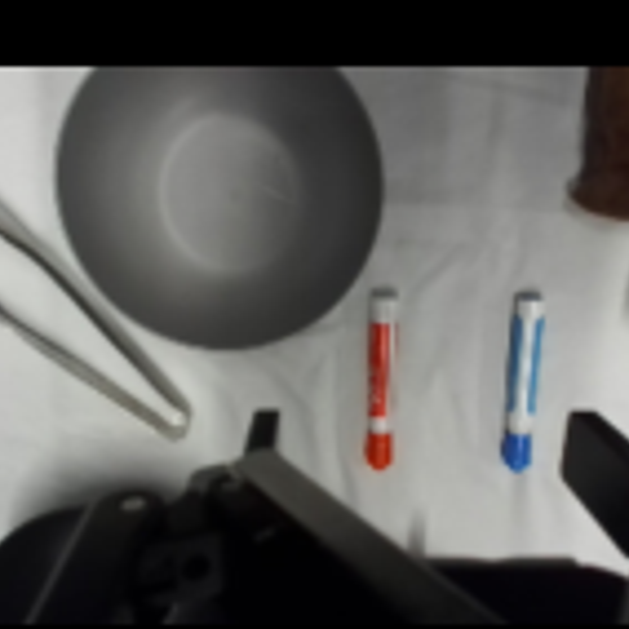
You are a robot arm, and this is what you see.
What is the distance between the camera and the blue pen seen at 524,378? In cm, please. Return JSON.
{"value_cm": 37.1}
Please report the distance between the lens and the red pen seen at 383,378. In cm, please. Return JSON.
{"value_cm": 36.4}
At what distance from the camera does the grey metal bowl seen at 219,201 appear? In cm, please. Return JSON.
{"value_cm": 35.4}
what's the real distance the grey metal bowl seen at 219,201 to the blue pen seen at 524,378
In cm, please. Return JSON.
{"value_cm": 24.0}
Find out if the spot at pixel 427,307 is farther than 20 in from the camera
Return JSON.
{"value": false}
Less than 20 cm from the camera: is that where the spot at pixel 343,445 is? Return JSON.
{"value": false}
